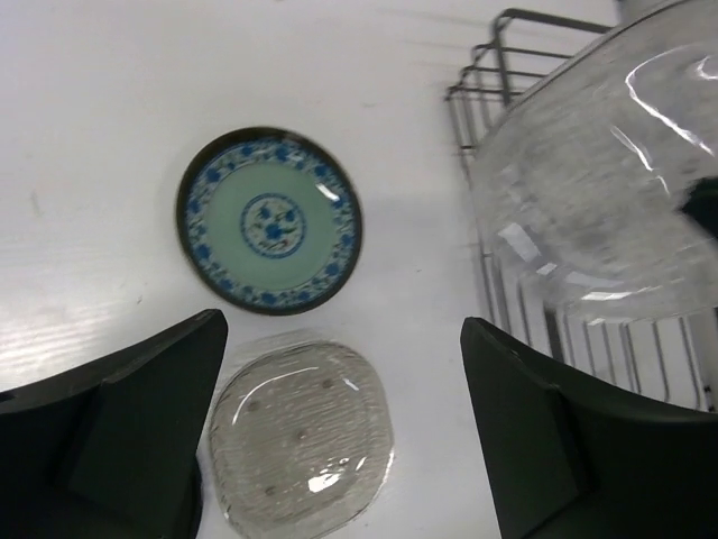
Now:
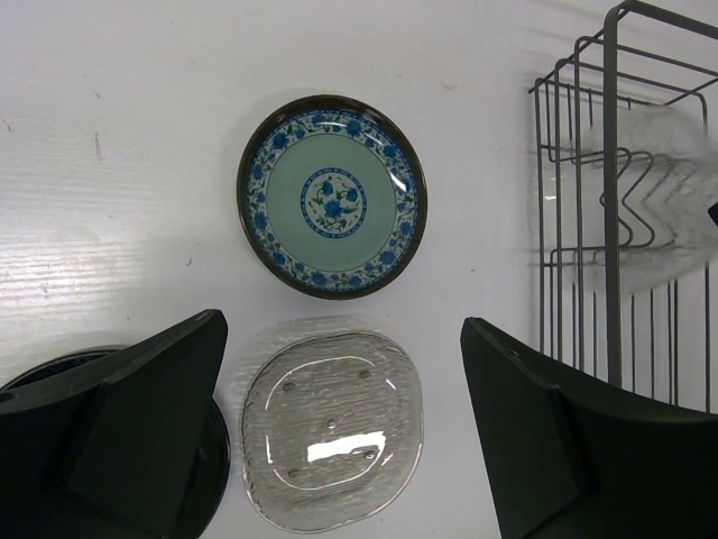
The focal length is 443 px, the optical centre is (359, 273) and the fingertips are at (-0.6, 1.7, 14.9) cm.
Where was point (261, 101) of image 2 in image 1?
[190, 141]
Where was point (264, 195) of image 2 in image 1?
[204, 227]
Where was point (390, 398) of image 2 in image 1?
[357, 403]
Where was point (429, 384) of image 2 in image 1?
[392, 385]
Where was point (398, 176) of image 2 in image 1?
[332, 192]
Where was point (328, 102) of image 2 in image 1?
[253, 134]
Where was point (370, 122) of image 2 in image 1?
[297, 146]
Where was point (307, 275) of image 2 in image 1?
[257, 296]
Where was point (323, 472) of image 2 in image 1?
[301, 485]
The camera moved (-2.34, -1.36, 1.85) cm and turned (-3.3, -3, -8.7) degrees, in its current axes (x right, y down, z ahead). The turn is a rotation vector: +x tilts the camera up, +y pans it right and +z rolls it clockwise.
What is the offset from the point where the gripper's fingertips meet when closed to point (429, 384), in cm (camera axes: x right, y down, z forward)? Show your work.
In image 1: (392, 385)
Lens distortion: small
With the camera's turn undone = (392, 385) rotated by (3.3, 3, 8.7) degrees = (399, 364)
Disparity in x = 399 - 429 = -30 px
Pixels from centre = 399 - 359 = 40 px
Depth = (focal length * move right - pixels from centre * move ahead) / disparity = (443 * (-2.34) - 40 * 1.85) / (-30) = (-1036.62 - 74) / (-30) = -1110.62 / (-30) = 37.0 cm
Right of the camera = (x - centre x) * depth / focal length = (429 - 359) * 37.0 / 443 = 5.8 cm
Down from the camera = (y - centre y) * depth / focal length = (384 - 273) * 37.0 / 443 = 9.3 cm
Offset = (right, down, depth) - fingertips = (5.8, 9.3, 37.0) - (-0.6, 1.7, 14.9) = (6.4, 7.6, 22.1) cm
Would the fingertips close on that exact spot? no
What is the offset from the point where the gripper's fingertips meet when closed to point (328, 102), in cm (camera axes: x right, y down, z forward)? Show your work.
In image 1: (253, 134)
Lens distortion: small
With the camera's turn undone = (253, 134) rotated by (3.3, 3, 8.7) degrees = (300, 94)
Disparity in x = 300 - 328 = -28 px
Pixels from centre = 300 - 359 = -59 px
Depth = (focal length * move right - pixels from centre * move ahead) / disparity = (443 * (-2.34) - (-59) * 1.85) / (-28) = (-1036.62 - (-109.15)) / (-28) = -927.47 / (-28) = 33.1 cm
Right of the camera = (x - centre x) * depth / focal length = (328 - 359) * 33.1 / 443 = -2.3 cm
Down from the camera = (y - centre y) * depth / focal length = (102 - 273) * 33.1 / 443 = -12.8 cm
Offset = (right, down, depth) - fingertips = (-2.3, -12.8, 33.1) - (-0.6, 1.7, 14.9) = (-1.7, -14.5, 18.2) cm
Would the fingertips close on that exact spot? no
